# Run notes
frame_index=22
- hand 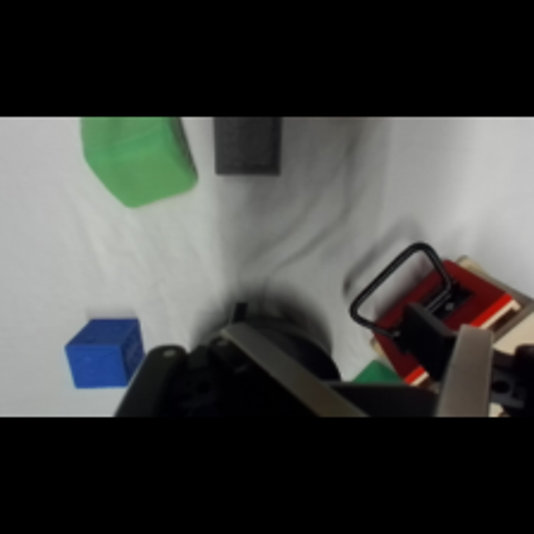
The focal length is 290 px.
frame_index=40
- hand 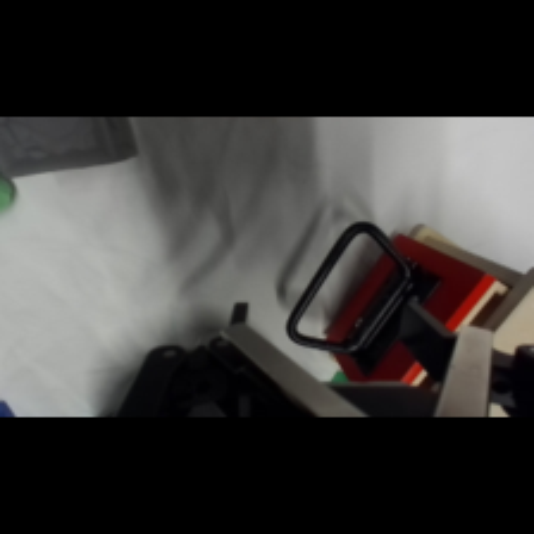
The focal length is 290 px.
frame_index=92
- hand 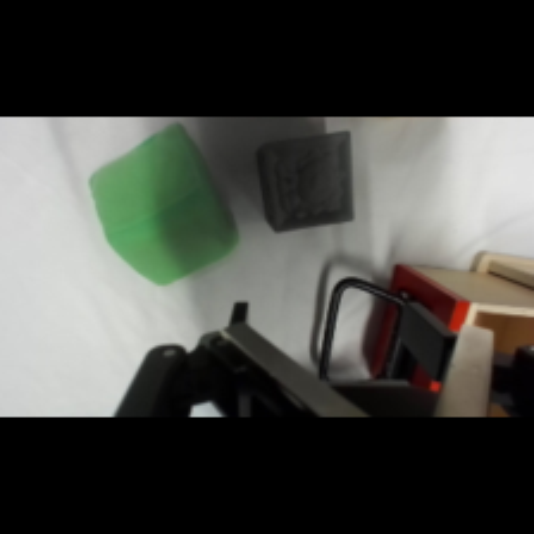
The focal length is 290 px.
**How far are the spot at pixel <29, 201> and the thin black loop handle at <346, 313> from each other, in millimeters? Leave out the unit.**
280

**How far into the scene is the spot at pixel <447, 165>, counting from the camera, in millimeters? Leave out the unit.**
248

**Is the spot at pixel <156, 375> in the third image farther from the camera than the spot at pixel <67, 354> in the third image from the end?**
No

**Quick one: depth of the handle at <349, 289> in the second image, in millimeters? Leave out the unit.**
264

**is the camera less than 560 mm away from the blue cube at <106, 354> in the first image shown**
Yes

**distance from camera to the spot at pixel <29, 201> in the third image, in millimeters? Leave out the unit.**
220

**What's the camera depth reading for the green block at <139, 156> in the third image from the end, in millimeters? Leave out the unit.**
244

